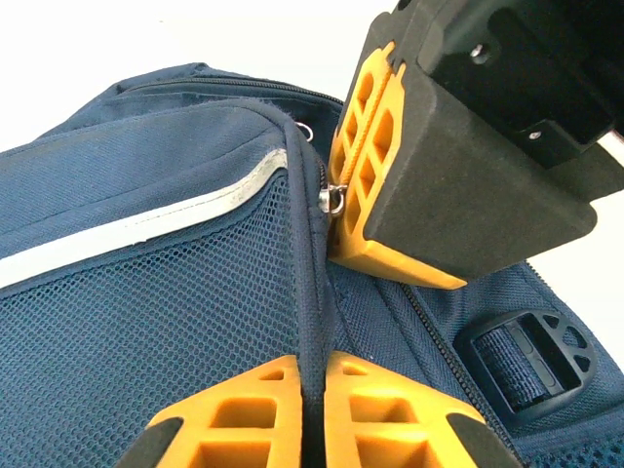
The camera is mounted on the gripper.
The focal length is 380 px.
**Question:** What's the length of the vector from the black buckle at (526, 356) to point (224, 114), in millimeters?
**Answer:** roughly 133mm

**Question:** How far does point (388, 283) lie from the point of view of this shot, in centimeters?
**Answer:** roughly 12.4cm

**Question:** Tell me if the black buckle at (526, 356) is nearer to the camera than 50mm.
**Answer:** no

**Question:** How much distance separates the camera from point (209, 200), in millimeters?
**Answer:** roughly 125mm

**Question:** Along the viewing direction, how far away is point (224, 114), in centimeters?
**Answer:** roughly 14.1cm

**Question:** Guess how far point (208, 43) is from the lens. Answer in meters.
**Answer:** roughly 0.330m

